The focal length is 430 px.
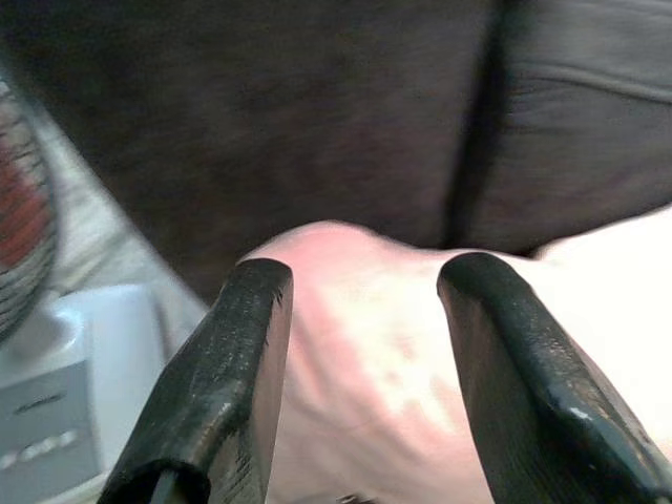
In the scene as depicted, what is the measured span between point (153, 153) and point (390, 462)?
20.7cm

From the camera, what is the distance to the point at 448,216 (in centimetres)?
28.2

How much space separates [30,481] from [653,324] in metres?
0.525

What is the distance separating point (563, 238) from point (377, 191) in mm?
140

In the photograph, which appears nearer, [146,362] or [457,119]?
[457,119]

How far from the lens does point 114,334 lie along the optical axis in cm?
50.5

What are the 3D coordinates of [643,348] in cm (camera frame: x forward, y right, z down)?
(22.4, 16.1, 5.4)

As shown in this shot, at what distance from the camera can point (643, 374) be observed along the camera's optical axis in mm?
223

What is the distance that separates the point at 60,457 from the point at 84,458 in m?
0.023

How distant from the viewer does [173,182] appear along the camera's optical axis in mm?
236

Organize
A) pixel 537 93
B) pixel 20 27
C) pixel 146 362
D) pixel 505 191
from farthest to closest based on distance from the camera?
pixel 146 362, pixel 505 191, pixel 537 93, pixel 20 27

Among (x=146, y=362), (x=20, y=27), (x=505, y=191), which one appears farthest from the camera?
(x=146, y=362)

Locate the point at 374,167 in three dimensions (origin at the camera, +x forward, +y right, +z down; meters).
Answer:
(0.236, 0.019, -0.045)

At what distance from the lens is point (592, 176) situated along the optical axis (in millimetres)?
250

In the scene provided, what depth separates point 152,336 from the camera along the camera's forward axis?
513 millimetres

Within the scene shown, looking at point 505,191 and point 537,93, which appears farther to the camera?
point 505,191

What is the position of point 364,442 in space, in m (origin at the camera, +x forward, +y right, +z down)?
(0.227, 0.013, 0.105)

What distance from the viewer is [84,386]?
1.495 feet

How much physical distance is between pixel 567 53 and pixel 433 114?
2.71 inches

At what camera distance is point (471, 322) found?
3.25 inches

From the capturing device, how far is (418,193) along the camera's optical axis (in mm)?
260

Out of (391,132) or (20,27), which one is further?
(391,132)
